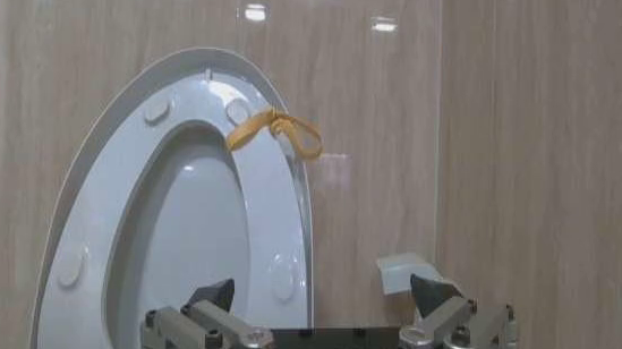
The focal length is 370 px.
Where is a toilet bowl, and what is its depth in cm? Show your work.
Pixel: (167, 213)
Edge pixels: (47, 245), (311, 245)
Apparent size = 311 - 47 = 264 px
True size ≈ 37.6 cm
Depth = focal length × true size / apparent size = 370 × 37.6 / 264 = 52.7 cm
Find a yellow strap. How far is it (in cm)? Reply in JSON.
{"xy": [280, 122], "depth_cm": 54.9}
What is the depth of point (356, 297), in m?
0.656
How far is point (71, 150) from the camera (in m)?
0.706
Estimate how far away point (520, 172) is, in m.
0.425
